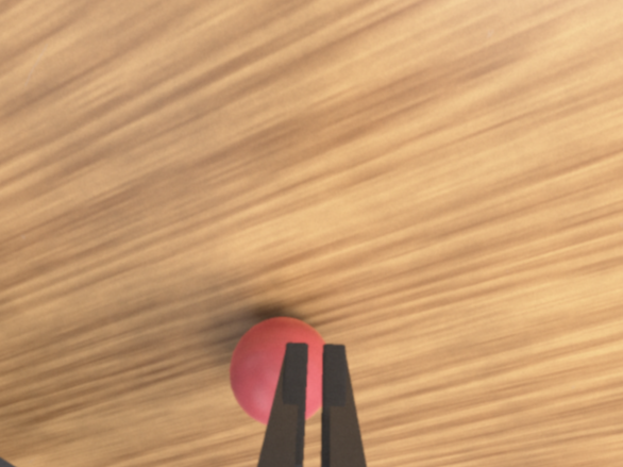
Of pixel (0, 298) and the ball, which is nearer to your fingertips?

ball

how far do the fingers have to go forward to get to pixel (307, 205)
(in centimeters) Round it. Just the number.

4

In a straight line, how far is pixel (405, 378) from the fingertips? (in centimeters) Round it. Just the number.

9

